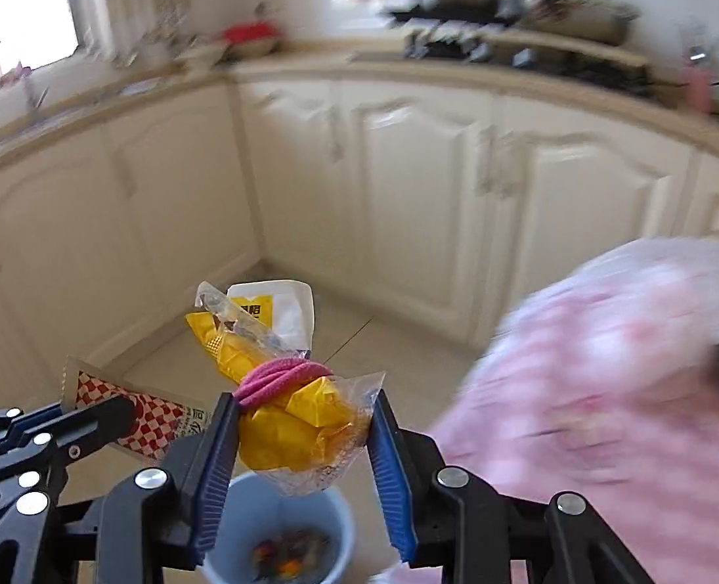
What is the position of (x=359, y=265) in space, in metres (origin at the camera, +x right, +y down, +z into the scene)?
(0.001, -0.079, 1.215)

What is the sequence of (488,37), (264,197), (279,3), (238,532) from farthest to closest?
1. (279,3)
2. (264,197)
3. (488,37)
4. (238,532)

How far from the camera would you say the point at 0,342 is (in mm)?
743

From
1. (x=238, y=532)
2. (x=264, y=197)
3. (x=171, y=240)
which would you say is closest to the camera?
(x=238, y=532)

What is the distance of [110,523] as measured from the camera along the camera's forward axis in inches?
2.18

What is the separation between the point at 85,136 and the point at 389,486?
1.073 metres

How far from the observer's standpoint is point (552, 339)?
22.8cm

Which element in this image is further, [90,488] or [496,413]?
[90,488]

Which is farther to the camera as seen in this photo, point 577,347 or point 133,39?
point 133,39

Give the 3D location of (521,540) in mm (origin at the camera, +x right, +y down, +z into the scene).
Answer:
(35, 49, 66)

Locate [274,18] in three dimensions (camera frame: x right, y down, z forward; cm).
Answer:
(-33.8, -124.6, 151.2)

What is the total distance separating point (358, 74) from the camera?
33.92 inches

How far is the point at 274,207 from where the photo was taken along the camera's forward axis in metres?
1.315

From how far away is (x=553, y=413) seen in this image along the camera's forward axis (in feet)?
0.608

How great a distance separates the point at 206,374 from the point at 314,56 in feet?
3.321

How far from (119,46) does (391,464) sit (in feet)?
5.743

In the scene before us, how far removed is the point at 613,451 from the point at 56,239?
3.707 feet

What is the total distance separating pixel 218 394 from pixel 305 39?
1465 mm

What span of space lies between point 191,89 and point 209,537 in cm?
121.4

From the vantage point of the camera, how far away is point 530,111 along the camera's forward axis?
68.4 cm

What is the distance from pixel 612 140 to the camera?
0.609 meters

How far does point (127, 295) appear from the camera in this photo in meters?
1.058

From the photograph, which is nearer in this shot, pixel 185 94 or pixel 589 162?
pixel 589 162
